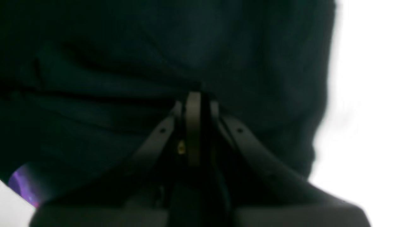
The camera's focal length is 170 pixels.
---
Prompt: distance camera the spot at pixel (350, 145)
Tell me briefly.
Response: Estimated at 0.165 meters.

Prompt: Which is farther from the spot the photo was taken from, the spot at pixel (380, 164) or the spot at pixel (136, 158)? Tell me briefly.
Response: The spot at pixel (380, 164) is further.

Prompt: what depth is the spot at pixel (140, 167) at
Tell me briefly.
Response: Around 0.060 meters.

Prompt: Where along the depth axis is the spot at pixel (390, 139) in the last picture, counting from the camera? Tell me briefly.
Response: Its depth is about 0.163 meters.

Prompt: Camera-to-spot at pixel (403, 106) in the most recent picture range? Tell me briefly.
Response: 0.163 meters.

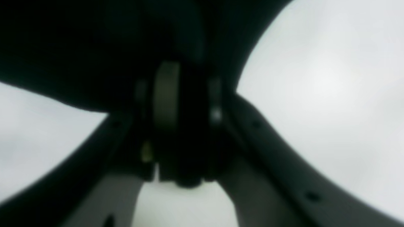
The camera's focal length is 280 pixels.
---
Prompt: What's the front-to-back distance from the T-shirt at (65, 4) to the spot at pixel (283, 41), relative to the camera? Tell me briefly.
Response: It's 0.025 meters farther away.

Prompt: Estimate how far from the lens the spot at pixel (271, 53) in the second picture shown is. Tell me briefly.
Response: Close to 0.176 meters.

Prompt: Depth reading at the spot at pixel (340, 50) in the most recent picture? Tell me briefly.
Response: Somewhere near 0.175 meters.

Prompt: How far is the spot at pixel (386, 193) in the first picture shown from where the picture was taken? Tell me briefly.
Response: It's about 0.163 meters away.

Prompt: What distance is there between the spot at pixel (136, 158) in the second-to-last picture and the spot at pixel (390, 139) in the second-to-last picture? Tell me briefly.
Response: I get 0.229 meters.

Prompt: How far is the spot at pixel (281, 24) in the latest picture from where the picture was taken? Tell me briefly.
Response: Around 0.173 meters.

